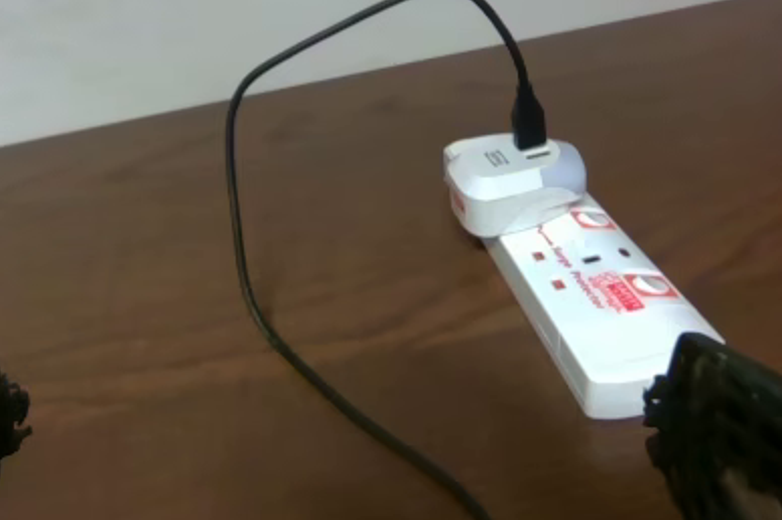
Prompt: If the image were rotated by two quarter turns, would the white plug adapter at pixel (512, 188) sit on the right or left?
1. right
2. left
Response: 2

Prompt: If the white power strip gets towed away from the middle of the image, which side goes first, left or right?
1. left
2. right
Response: 2

